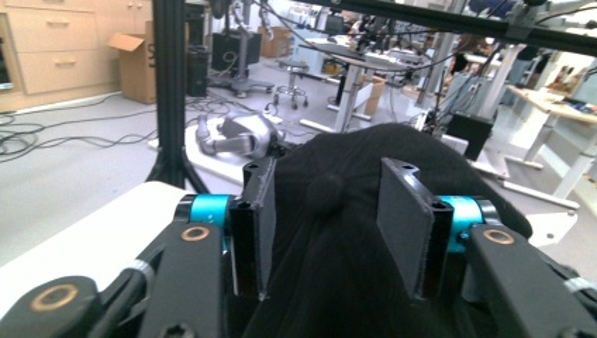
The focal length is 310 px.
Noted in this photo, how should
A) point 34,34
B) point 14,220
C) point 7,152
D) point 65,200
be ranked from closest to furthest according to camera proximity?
point 14,220 → point 65,200 → point 7,152 → point 34,34

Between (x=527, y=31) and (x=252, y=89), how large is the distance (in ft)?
9.929

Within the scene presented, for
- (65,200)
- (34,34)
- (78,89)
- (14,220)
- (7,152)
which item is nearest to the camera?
(14,220)

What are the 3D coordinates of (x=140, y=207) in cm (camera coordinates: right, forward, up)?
(-26.2, 50.2, -6.4)

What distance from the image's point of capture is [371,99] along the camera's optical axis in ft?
10.863

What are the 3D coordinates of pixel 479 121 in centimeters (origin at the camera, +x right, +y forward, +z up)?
(145.5, 244.8, 38.1)

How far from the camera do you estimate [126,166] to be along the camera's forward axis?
1.709 meters

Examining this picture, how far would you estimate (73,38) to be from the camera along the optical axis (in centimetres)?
227.2

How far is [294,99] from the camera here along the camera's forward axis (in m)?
3.248

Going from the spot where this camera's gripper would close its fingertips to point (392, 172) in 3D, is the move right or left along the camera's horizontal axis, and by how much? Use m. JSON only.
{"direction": "right", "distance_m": 0.021}

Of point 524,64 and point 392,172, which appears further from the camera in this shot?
point 524,64

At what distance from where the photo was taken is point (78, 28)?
89.57 inches

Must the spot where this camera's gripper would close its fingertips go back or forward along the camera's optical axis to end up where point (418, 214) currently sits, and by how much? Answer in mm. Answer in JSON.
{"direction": "back", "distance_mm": 35}

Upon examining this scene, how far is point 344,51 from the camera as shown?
186.1 centimetres

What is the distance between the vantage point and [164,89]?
3.674 ft

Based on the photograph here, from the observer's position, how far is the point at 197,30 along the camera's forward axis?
3208 mm

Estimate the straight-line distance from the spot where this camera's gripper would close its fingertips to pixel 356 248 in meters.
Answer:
0.037

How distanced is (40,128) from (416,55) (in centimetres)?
247.8

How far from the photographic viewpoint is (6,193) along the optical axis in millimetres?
1356

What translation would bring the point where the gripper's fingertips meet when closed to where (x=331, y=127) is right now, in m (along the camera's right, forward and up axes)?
(0.297, 2.748, 0.396)

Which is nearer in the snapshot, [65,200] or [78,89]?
[65,200]

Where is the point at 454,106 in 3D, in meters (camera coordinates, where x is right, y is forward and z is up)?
(1.459, 2.860, 0.590)

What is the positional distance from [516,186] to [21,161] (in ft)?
10.988

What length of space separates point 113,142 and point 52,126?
1.501 ft

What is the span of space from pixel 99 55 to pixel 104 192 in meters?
1.591

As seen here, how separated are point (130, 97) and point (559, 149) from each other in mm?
3804

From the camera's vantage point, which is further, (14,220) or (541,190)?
(541,190)
